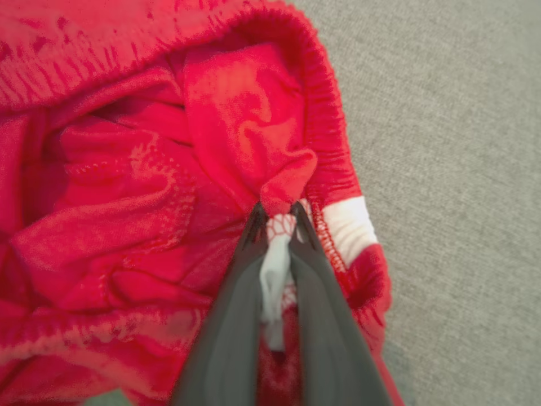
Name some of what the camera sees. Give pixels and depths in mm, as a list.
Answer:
- garment (96, 186): 94 mm

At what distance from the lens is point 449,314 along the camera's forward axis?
3.75 inches

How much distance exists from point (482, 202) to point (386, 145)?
0.140 ft

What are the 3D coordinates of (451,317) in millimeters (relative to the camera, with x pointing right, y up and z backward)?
(63, -40, -95)

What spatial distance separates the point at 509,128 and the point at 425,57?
46mm

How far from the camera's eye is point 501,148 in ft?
0.353

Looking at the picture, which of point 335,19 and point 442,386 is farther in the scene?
point 335,19

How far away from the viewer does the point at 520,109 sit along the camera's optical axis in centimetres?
11.2

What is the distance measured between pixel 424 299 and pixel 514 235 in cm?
4.5

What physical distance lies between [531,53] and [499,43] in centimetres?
1.7

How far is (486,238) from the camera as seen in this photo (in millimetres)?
100

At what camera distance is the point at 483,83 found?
113mm

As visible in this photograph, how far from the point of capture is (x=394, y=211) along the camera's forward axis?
0.100 m

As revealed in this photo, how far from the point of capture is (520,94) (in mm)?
114

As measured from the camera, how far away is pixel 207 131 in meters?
0.095

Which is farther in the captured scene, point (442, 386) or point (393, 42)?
point (393, 42)

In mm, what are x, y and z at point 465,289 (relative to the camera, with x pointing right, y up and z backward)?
(70, -31, -97)
